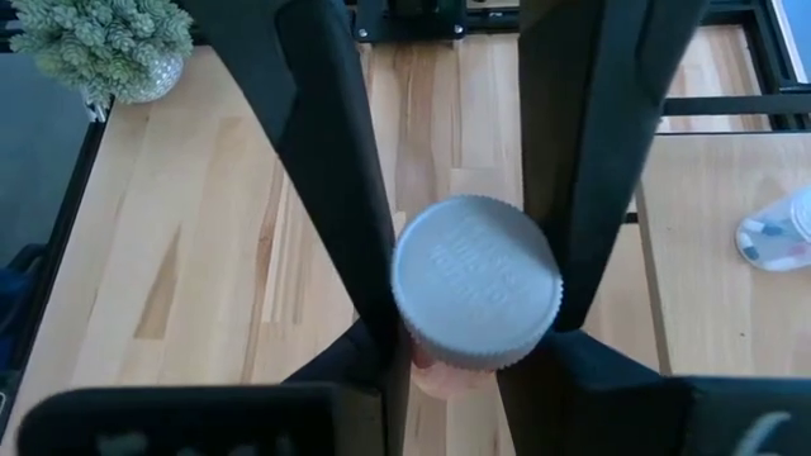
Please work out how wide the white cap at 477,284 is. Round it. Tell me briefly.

About 3cm.

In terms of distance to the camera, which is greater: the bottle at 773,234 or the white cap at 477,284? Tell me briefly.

Looks like the bottle.

